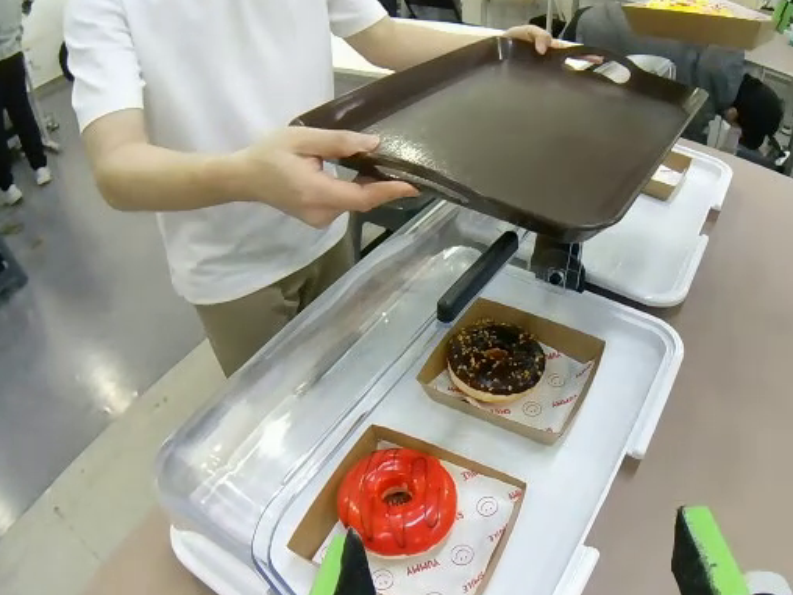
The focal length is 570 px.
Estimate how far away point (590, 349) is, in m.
0.55
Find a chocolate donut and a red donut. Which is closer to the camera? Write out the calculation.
Chocolate donut: at (498, 356), depth ≈ 52.5 cm
Red donut: at (398, 500), depth ≈ 42.5 cm
Depths: 42.5 < 52.5
Closer to the camera: red donut
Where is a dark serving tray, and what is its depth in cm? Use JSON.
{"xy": [517, 131], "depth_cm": 50.4}
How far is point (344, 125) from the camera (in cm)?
48.8
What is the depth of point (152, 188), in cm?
43.6
